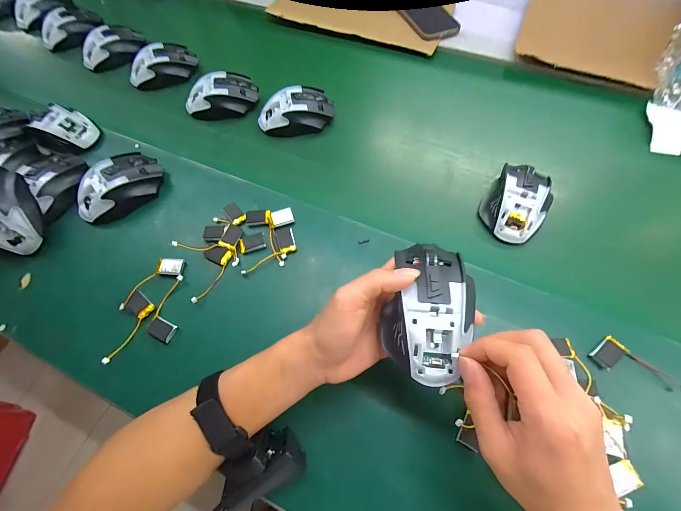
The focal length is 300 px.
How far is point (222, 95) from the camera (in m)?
0.469
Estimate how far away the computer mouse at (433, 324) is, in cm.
24.9
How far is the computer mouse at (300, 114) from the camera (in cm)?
47.0
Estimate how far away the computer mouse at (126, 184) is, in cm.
40.7
